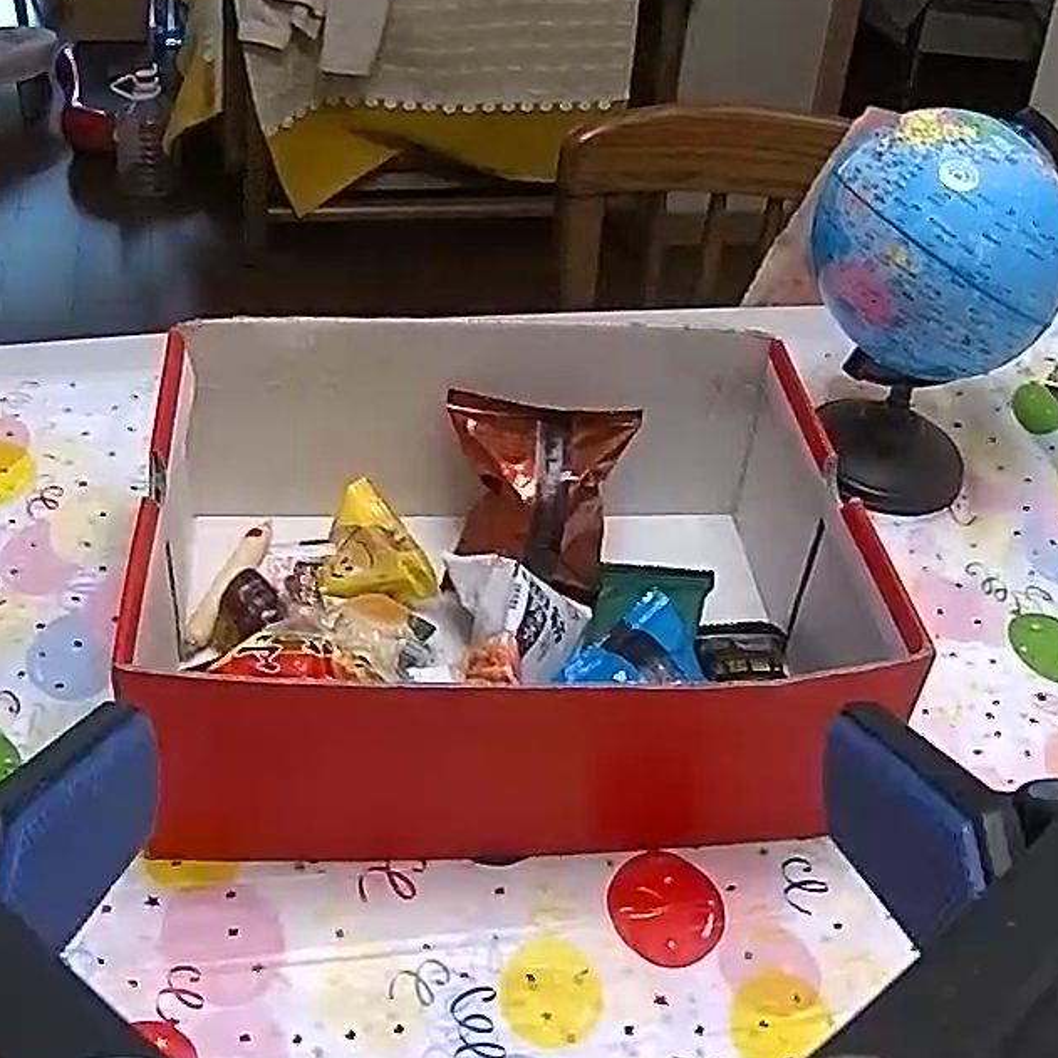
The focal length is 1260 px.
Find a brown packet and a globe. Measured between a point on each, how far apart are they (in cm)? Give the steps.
Brown packet: at (547, 465), depth ≈ 56.6 cm
Globe: at (946, 238), depth ≈ 56.2 cm
Gap across the image ≈ 21.7 cm
Depth gap = 56.6 - 56.2 = 0.4 cm
Total distance = sqrt(gap across the image^2 + depth gap^2) = sqrt(21.7^2 + 0.4^2) = 21.7 cm
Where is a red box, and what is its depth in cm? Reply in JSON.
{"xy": [275, 413], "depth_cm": 58.0}
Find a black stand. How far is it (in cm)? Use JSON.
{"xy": [901, 458], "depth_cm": 68.1}
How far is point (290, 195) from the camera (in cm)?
222.4
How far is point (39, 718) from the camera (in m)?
0.494
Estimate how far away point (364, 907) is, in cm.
43.8
